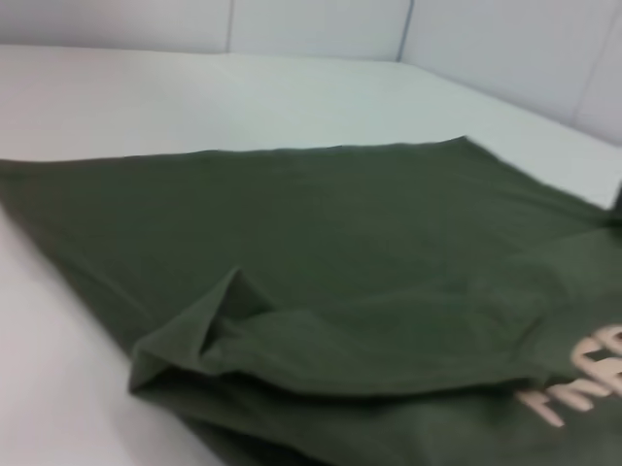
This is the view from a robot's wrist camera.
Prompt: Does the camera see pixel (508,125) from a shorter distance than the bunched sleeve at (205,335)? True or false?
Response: false

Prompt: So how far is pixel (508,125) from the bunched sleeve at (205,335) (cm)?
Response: 69.7 cm

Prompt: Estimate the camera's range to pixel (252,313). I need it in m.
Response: 0.331 m

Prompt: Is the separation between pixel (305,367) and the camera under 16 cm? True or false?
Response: false

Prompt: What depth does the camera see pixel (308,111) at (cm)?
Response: 74.0 cm

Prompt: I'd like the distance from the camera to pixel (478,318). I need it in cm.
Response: 35.0 cm

